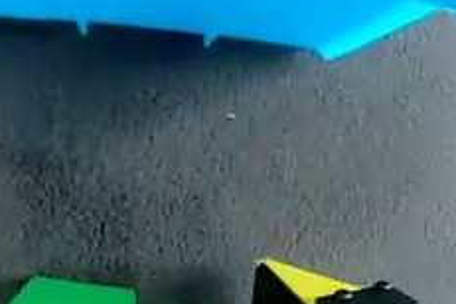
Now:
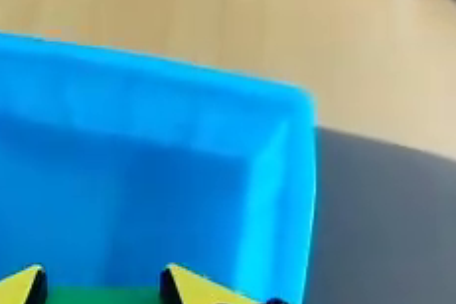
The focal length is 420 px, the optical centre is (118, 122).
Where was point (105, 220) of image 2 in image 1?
out of view
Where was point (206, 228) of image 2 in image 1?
out of view
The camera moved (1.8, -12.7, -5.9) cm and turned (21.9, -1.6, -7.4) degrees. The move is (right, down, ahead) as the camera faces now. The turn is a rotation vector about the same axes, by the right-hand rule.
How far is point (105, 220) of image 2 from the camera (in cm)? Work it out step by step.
In image 1: out of view, so can't triangulate
Depth by eye ≈ 22.2 cm
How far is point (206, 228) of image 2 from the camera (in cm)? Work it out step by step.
In image 1: out of view, so can't triangulate
Depth by eye ≈ 21.7 cm
